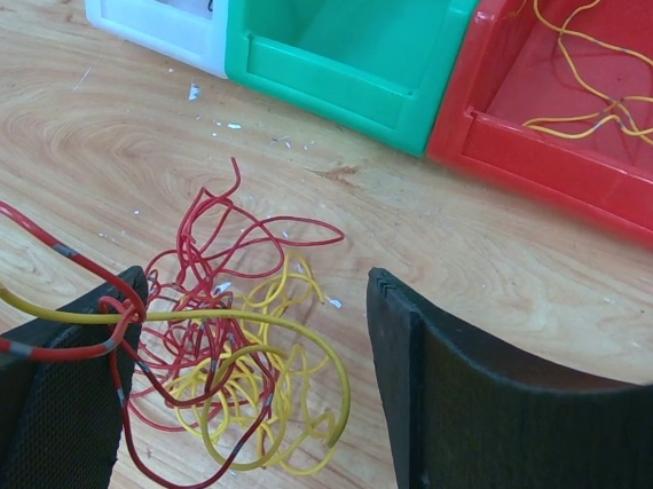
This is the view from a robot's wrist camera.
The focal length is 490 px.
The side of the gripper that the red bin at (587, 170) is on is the right.
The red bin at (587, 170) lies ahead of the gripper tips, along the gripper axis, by 6.0 cm.
